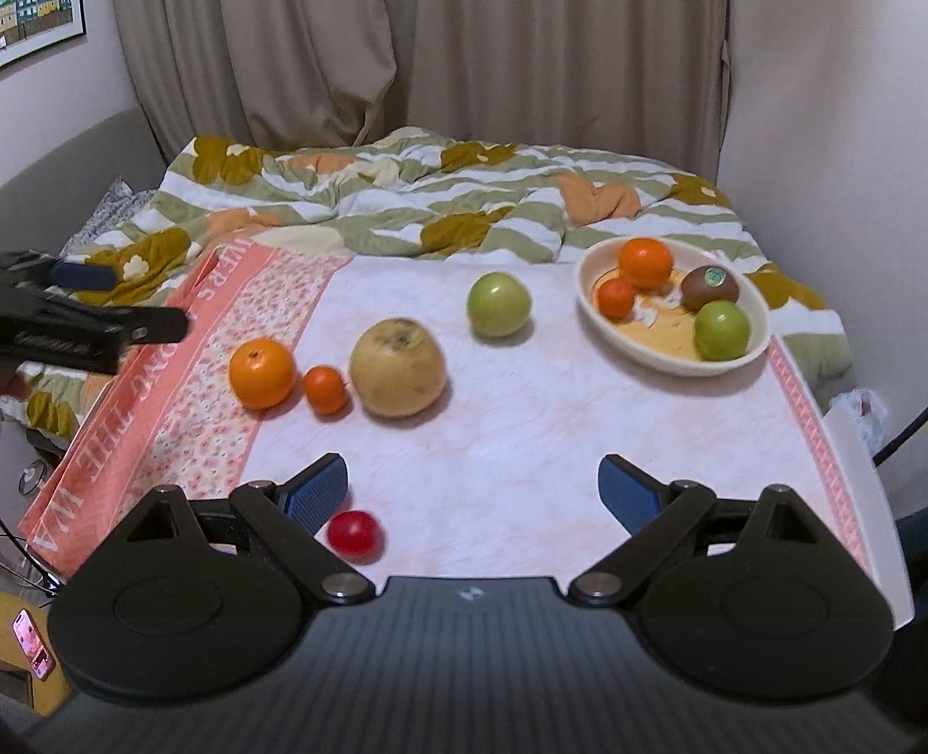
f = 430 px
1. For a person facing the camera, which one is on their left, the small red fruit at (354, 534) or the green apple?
the green apple
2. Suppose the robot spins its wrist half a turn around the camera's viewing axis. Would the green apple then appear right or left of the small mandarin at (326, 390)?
left
